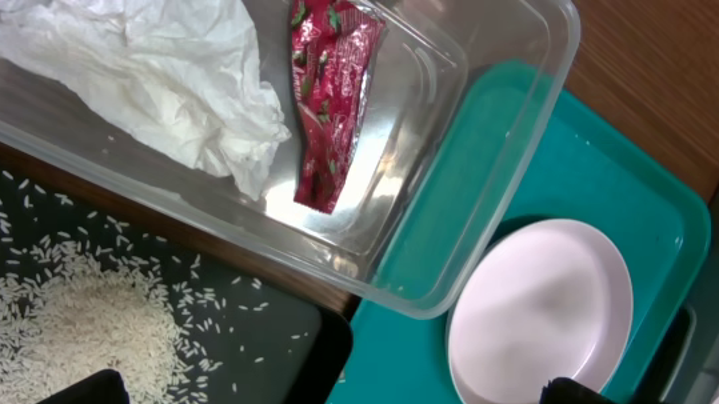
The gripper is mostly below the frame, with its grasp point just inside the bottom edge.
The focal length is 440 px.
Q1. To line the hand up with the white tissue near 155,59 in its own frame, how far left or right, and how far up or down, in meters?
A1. Left by 0.10 m, up by 0.06 m

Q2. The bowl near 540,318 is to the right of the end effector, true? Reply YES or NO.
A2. YES

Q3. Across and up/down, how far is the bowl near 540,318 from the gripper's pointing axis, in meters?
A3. Right by 0.18 m, down by 0.16 m

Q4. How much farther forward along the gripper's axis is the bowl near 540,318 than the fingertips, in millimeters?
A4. Around 242 mm

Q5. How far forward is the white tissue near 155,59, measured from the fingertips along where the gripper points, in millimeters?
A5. Around 181 mm

